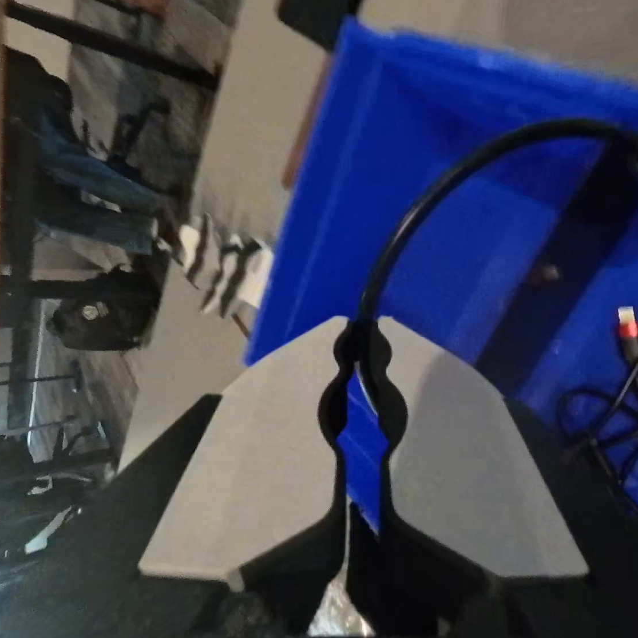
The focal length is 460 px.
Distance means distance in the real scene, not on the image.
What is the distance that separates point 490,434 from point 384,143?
0.788ft

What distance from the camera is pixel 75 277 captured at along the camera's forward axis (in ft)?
8.165

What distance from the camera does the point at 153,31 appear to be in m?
2.325

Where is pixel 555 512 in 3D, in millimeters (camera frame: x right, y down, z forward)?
(37, 30, 67)

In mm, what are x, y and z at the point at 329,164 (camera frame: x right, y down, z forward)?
(8, -88, 278)

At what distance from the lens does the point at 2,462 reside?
109.04 inches

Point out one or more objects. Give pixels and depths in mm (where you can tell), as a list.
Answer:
- black cable (451,186)
- blue bin (403,115): 282 mm

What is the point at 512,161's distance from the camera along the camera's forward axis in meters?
0.278

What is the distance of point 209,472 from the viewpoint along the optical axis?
3.09 inches

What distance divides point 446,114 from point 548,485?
276 millimetres

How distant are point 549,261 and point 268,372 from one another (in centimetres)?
21.8

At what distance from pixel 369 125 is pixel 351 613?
37.2cm

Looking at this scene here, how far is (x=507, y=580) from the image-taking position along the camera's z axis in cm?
5.8

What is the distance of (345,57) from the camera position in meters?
0.246

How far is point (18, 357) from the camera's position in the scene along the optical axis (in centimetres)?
460.6
